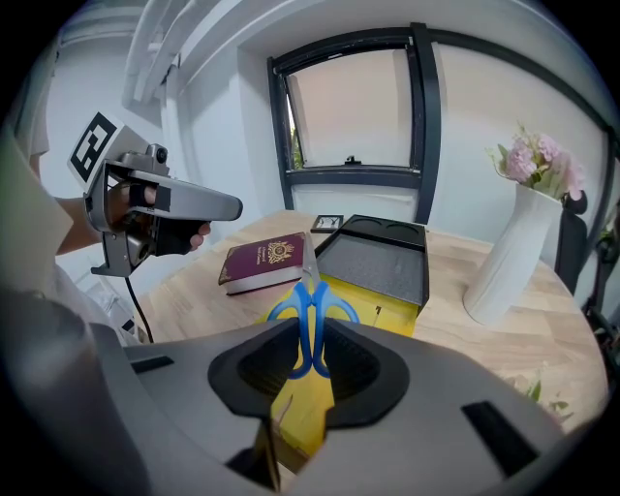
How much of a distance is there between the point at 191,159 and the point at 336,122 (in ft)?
4.167

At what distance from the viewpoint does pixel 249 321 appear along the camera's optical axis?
0.790ft

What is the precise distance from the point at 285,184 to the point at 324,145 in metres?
0.399

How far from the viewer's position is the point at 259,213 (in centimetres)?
89.4

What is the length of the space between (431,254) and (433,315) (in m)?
0.211

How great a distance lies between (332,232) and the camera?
49.8 centimetres

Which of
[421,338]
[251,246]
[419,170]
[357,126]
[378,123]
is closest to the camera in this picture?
[421,338]

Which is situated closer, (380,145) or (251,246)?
(251,246)

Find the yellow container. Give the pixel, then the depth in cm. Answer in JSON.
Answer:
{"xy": [390, 303], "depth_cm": 21.5}

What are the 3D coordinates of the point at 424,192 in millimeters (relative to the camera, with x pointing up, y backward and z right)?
(278, -612, 571)

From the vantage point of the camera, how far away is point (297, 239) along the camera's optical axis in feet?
1.291

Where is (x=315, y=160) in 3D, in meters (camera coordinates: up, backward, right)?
(0.661, -1.022, 0.022)

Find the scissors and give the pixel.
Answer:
(312, 308)

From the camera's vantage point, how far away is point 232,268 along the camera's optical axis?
30.4 centimetres

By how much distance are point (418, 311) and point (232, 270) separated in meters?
0.355

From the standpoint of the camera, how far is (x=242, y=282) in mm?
285

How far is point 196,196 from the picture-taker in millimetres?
101

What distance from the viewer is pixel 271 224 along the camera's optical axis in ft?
2.083

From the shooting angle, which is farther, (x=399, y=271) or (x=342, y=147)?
(x=342, y=147)
